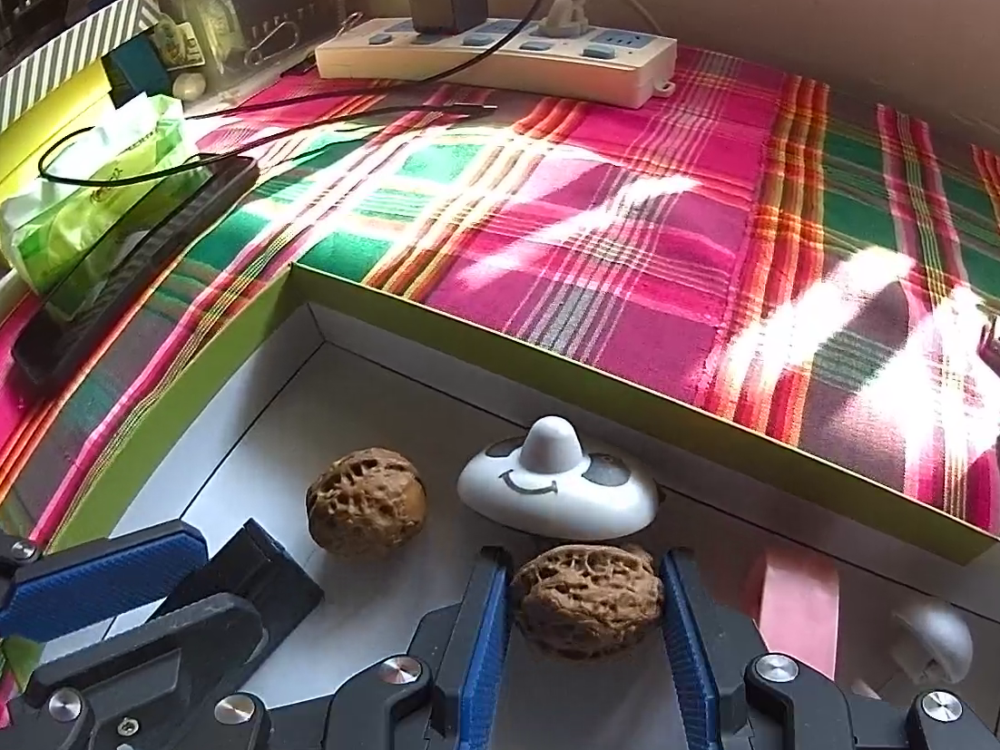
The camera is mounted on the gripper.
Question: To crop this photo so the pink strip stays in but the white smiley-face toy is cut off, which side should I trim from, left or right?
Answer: Left

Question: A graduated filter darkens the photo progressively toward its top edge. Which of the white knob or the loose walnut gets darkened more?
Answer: The loose walnut

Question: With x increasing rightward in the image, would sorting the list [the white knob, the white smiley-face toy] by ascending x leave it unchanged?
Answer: No

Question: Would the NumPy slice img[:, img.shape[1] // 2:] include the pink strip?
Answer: Yes

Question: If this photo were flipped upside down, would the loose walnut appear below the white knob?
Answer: Yes

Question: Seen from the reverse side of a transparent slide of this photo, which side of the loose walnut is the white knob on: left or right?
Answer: Left

